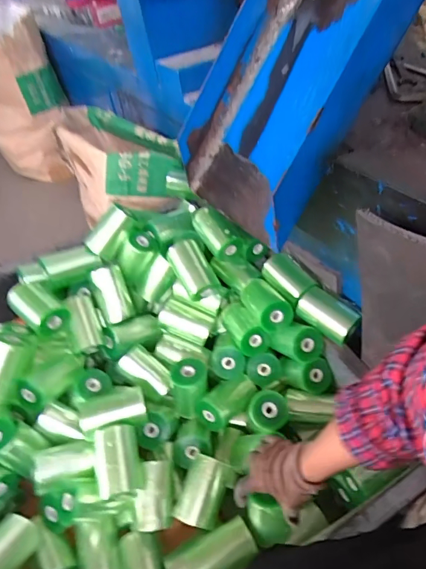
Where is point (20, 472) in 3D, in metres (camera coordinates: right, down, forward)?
(-0.332, 0.327, 0.789)

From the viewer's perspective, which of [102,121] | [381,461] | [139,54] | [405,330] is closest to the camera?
[381,461]

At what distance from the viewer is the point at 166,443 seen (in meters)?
0.84

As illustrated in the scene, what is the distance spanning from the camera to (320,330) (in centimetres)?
76.4

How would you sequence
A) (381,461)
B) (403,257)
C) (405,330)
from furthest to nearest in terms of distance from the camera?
1. (405,330)
2. (403,257)
3. (381,461)

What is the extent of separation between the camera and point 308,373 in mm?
792

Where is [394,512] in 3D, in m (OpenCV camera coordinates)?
(0.257, 0.322, 0.587)

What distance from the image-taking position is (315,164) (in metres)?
0.65

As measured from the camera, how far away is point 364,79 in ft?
2.00

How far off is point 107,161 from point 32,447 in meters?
0.62

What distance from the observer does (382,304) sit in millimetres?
620

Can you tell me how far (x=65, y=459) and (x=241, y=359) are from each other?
0.35m

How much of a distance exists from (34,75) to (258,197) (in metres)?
1.49

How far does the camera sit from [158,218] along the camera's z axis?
971mm

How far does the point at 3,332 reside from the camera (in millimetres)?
804

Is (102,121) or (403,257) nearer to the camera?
(403,257)

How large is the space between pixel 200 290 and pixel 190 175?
244 mm

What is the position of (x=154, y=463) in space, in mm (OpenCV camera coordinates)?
(-95, 300, 736)

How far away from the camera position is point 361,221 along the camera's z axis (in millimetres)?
579

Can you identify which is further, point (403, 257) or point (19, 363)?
point (19, 363)

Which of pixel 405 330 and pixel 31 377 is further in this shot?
pixel 31 377

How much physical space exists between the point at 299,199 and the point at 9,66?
1.60 m

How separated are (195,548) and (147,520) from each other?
8.8cm
